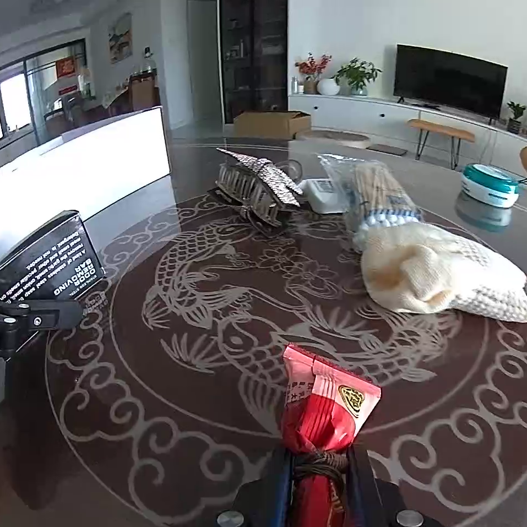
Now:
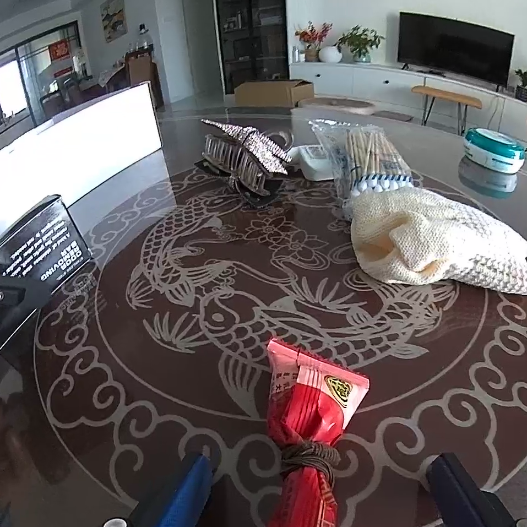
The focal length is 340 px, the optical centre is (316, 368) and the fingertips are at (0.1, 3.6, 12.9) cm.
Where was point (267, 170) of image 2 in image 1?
[281, 202]
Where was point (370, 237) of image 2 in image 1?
[381, 268]
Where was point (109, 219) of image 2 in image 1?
[121, 241]
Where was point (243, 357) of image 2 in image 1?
[262, 378]
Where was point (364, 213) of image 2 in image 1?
[375, 246]
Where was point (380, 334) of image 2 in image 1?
[391, 359]
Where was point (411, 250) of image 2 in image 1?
[420, 281]
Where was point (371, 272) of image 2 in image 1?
[381, 301]
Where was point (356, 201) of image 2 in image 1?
[367, 235]
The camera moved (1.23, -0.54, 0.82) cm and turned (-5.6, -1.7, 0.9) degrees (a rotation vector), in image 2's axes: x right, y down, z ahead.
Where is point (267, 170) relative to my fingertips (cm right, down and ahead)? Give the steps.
In image 1: (281, 202)
Lens distortion: too large to triangulate
Depth ~ 19.7 cm
Right of the camera ~ -3.2 cm
Down from the camera ~ -13.1 cm
From the fingertips = (right, down, depth) - fingertips = (-3.2, -13.1, 19.7) - (0.1, 3.6, 12.9) = (-3.3, -16.7, 6.8) cm
Between the fingers? no
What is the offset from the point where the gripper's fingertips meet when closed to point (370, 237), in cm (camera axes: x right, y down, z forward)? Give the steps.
In image 1: (381, 268)
Lens distortion: small
With the camera's turn undone = (381, 268) rotated by (5.6, 1.7, -0.9) degrees = (392, 229)
Parallax in x = 392 - 370 = 22 px
Pixels from centre = 392 - 316 = 76 px
Depth = (focal length * move right - pixels from centre * move ahead) / parallax = (340 * 1.23 - 76 * 0.82) / 22 = (418.2 - 62.32) / 22 = 355.88 / 22 = 16.2 cm
Right of the camera ~ 2.8 cm
Down from the camera ~ -6.6 cm
From the fingertips = (right, down, depth) - fingertips = (2.8, -6.6, 16.2) - (0.1, 3.6, 12.9) = (2.7, -10.2, 3.3) cm
Between the fingers? no
